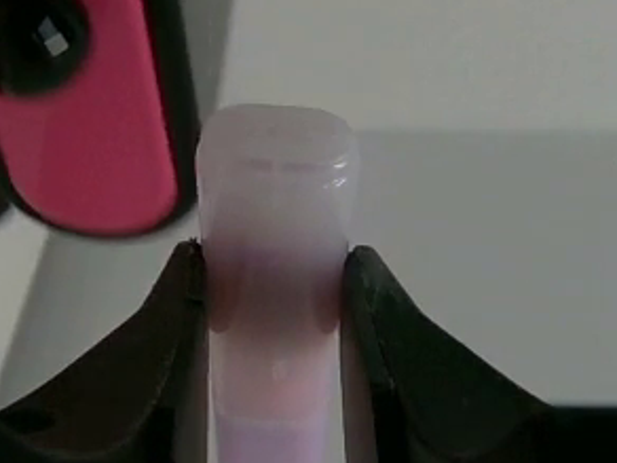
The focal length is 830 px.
* **depth of the spot at <442, 191>:** 73.5 cm
* **depth of the spot at <15, 316>:** 58.2 cm
* **depth of the spot at <85, 30>:** 19.7 cm
